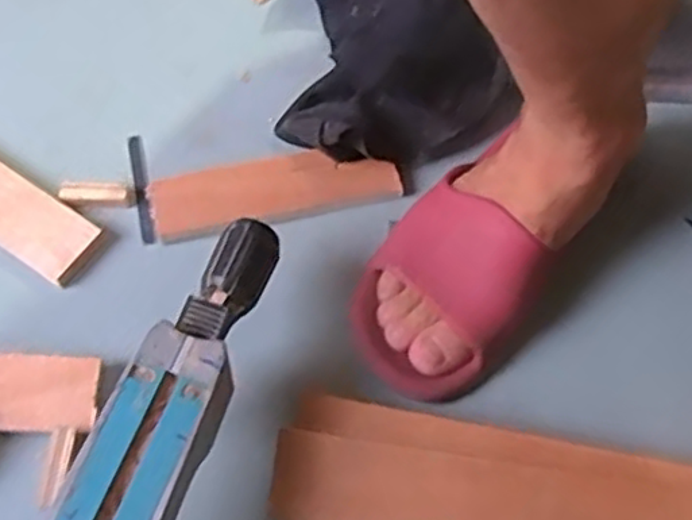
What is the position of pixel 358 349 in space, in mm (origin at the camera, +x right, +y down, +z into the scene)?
(8, 62, 567)

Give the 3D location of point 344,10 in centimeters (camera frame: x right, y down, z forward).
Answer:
(-0.2, -21.6, 70.4)

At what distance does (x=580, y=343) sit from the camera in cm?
58.5

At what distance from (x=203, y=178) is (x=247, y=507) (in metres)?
0.250

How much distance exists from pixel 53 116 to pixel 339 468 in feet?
1.244

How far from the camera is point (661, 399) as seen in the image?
0.562 m

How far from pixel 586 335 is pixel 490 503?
0.158 m

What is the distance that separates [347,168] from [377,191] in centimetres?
3.0

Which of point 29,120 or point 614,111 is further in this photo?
point 29,120

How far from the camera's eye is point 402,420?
0.519 m

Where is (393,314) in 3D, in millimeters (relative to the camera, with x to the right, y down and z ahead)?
(32, 37, 567)

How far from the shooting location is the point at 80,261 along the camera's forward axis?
1.934 feet

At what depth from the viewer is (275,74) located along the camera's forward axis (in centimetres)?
68.3

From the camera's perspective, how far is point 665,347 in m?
0.582

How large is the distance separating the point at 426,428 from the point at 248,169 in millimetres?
245

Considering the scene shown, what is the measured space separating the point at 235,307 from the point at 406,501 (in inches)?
6.19

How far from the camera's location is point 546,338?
585 millimetres

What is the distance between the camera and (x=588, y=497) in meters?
0.496

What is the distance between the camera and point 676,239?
2.060 ft
